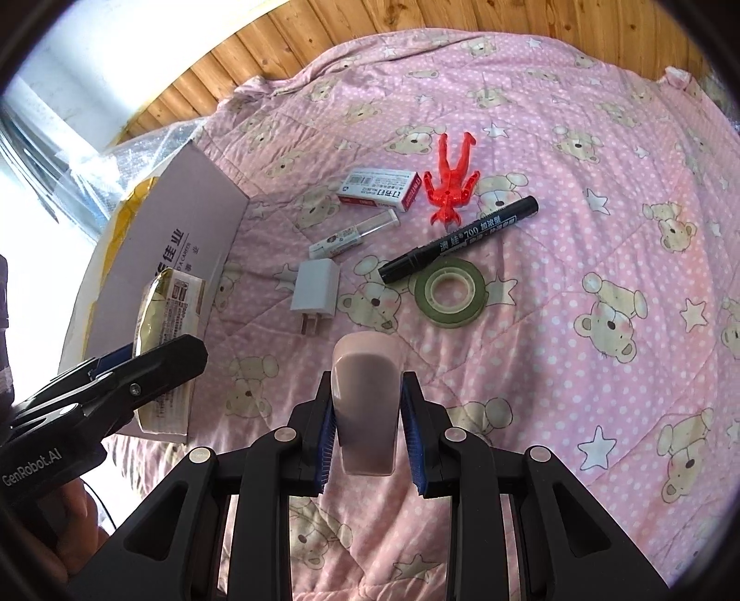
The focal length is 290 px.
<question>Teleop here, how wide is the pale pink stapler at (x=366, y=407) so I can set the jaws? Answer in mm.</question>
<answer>roughly 23 millimetres</answer>
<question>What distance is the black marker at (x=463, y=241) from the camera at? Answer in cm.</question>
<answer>roughly 19.0 centimetres</answer>
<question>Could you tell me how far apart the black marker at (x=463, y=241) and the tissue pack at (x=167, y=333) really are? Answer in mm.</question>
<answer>roughly 187 millimetres</answer>
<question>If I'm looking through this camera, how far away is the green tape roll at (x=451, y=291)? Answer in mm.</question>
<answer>roughly 185 millimetres</answer>
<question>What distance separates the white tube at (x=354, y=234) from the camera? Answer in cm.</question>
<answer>roughly 22.7 centimetres</answer>
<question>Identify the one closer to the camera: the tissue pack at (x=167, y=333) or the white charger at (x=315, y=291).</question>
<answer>the tissue pack</answer>
